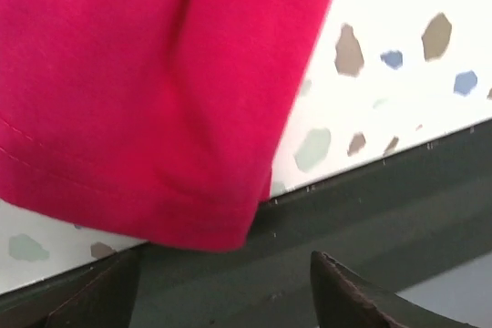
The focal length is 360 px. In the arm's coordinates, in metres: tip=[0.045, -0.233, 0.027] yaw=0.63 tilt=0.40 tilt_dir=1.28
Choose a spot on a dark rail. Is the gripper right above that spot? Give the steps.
Dark rail: at (383, 215)
Going straight down, the gripper lands at: (212, 234)
Error right in the image: about 0.093 m
Error up in the image: about -0.010 m (as if seen from straight overhead; perspective puts the point's pixel above the landing spot)
Image right, in the arm's axes = (cos(yaw), sin(yaw)) = (cos(0.63), sin(0.63)) = (0.808, 0.589)
Image up, in the arm's axes = (-sin(yaw), cos(yaw)) = (-0.589, 0.808)
Move = error right * image right + error up * image up = 0.093 * (0.808, 0.589) + (-0.010) * (-0.589, 0.808) = (0.081, 0.047) m
Goal = tip + move = (0.045, -0.233) + (0.081, 0.047) = (0.126, -0.186) m
Length of the move = sqrt(0.081^2 + 0.047^2) = 0.094 m
Lined up (within 0.02 m)? 0.094 >= 0.02, so no
